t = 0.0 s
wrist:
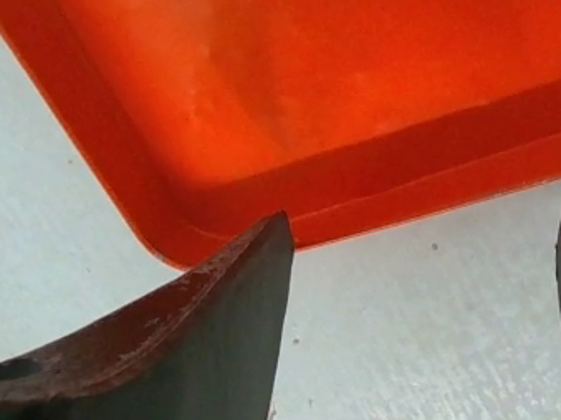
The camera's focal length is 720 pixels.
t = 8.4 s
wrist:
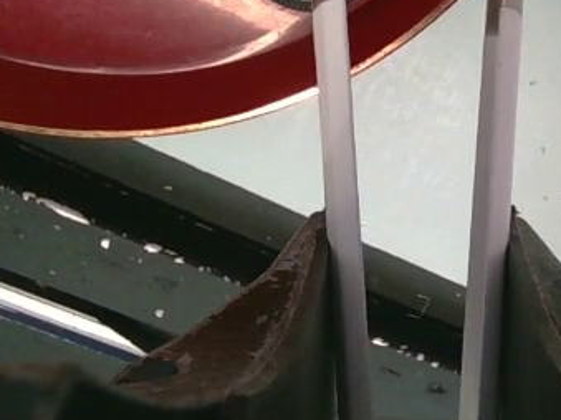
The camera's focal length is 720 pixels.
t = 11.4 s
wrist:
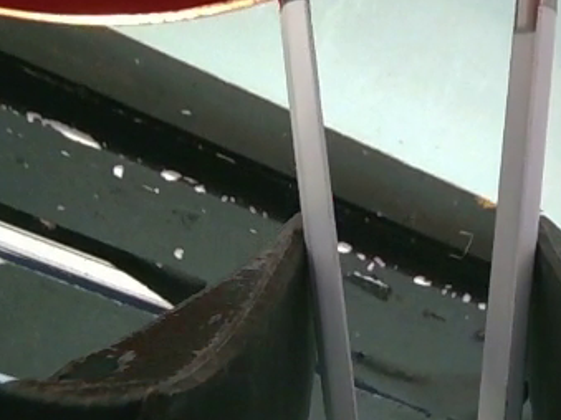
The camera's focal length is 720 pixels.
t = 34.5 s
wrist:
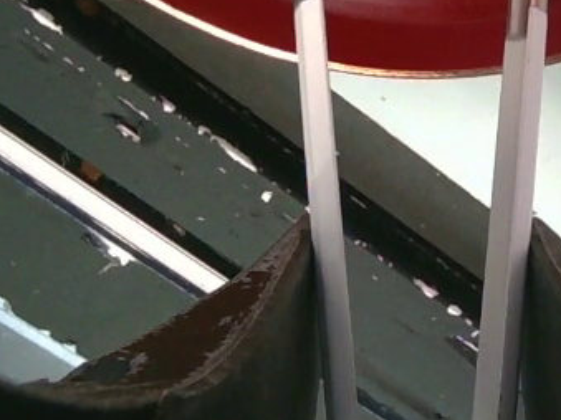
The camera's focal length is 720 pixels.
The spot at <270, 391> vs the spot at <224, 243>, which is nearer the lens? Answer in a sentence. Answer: The closer one is the spot at <270, 391>.
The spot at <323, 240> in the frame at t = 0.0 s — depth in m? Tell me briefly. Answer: About 0.166 m from the camera.
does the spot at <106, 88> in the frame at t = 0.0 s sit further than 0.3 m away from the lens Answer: no
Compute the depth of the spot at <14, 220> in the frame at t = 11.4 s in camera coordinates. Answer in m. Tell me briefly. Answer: 0.286 m.
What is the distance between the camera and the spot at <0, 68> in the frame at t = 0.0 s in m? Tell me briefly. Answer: 0.185 m.
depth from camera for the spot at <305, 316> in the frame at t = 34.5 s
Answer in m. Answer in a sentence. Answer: It's about 0.116 m away.
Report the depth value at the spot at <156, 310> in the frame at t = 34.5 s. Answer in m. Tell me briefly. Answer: Somewhere near 0.300 m.
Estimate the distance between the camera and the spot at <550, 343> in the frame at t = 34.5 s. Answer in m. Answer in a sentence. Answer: The camera is 0.098 m from the spot at <550, 343> in the frame at t = 34.5 s.
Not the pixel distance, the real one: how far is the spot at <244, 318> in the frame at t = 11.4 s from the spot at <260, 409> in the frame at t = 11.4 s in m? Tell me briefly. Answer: Just about 0.012 m.
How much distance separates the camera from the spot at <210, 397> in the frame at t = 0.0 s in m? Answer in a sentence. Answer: It's roughly 0.101 m from the lens.
